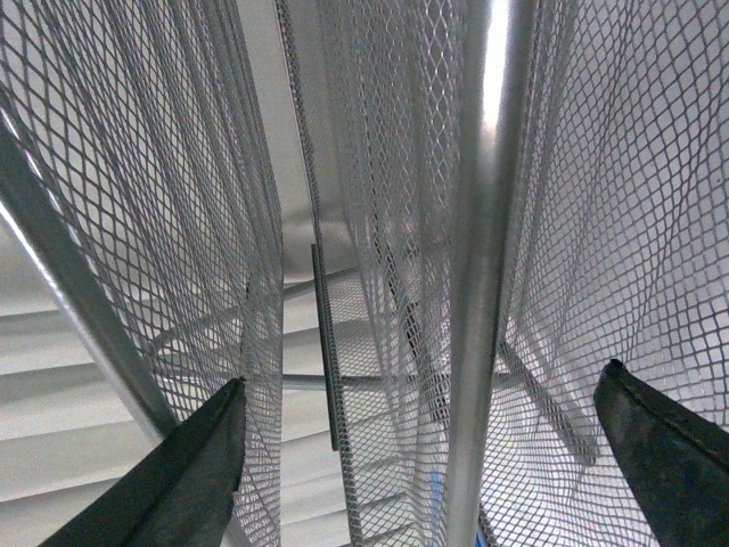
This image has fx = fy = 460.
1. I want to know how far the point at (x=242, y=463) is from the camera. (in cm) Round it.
10 cm.
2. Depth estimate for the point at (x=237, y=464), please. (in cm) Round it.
9 cm.
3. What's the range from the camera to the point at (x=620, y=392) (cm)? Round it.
9 cm.
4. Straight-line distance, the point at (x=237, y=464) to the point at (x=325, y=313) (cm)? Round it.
25 cm.
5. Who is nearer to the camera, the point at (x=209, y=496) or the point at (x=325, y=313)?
The point at (x=209, y=496).
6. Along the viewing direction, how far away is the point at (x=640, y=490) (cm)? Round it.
9 cm.
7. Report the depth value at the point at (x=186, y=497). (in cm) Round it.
7 cm.
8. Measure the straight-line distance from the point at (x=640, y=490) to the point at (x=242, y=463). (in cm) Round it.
8 cm.
